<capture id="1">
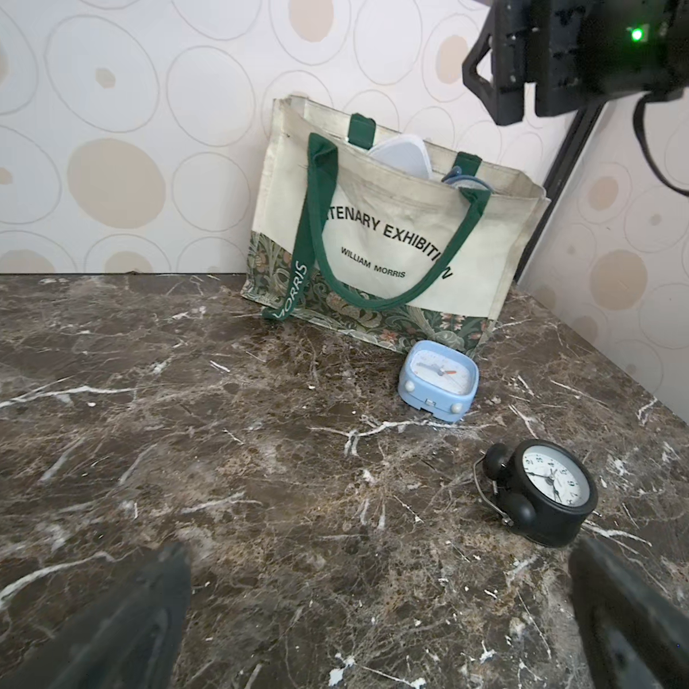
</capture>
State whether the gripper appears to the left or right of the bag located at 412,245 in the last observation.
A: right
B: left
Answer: B
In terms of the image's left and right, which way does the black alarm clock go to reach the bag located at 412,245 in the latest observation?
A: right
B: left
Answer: B
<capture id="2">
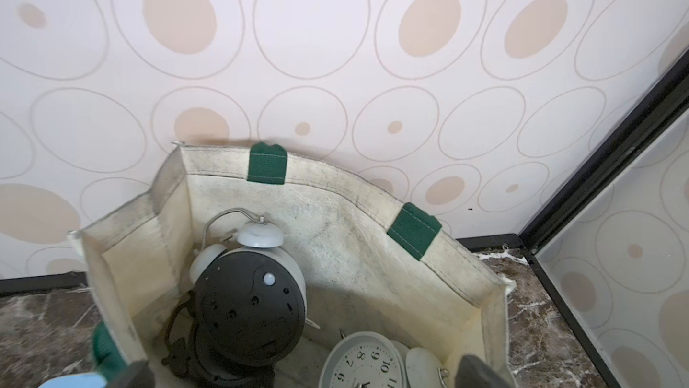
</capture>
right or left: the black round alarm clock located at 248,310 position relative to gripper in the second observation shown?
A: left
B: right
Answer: A
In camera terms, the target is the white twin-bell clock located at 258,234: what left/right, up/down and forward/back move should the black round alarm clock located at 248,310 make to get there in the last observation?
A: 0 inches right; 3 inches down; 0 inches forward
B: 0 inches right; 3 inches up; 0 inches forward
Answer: B
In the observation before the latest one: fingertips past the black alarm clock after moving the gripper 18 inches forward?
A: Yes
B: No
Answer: A
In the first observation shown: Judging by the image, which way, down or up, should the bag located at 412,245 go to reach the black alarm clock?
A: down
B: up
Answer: A
